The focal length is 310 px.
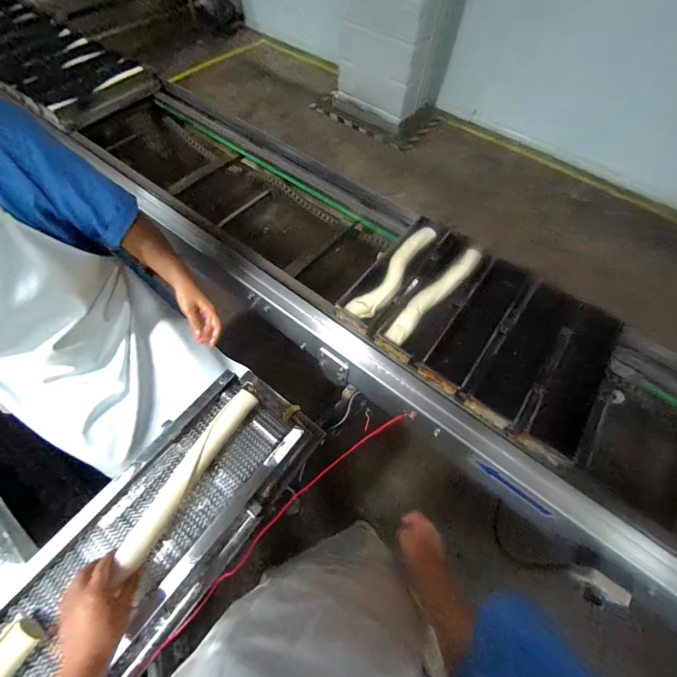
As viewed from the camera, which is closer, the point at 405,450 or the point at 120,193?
the point at 120,193

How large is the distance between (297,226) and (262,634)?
3.675ft

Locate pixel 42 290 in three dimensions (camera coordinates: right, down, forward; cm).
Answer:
(-57.6, -9.4, 60.5)

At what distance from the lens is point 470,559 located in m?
1.07

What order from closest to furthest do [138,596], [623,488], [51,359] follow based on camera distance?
[138,596], [51,359], [623,488]

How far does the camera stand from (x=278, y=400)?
81.5 centimetres

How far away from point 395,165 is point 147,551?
8.673 feet

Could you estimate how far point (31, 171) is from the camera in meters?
0.54

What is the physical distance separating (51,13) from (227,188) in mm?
1187

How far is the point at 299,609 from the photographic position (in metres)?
0.30

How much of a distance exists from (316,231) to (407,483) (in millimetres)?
1089

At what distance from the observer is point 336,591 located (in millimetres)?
345

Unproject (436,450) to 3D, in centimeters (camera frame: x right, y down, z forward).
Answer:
(40.8, 46.7, 129.8)

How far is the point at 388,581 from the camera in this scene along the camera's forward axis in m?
0.53

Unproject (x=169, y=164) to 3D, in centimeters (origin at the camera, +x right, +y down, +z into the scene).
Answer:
(-79.1, -81.4, 145.3)

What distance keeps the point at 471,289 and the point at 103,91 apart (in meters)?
1.42

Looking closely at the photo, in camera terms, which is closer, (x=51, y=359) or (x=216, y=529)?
(x=216, y=529)

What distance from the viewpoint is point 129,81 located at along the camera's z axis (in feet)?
3.68

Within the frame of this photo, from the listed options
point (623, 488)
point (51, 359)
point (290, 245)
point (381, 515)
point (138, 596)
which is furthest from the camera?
point (381, 515)

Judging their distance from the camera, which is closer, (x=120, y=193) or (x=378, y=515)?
(x=120, y=193)

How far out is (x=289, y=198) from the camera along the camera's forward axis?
3.571 feet

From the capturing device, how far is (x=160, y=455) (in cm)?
61.7

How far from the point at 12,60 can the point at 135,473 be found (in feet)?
5.84
